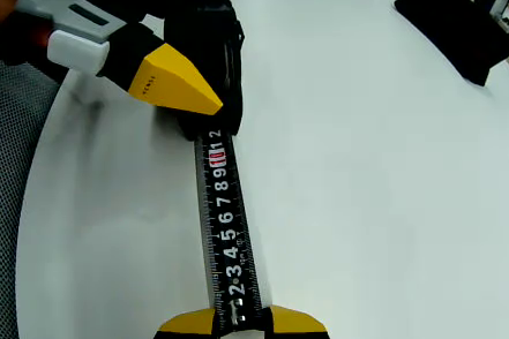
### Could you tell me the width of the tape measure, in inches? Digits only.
0.9

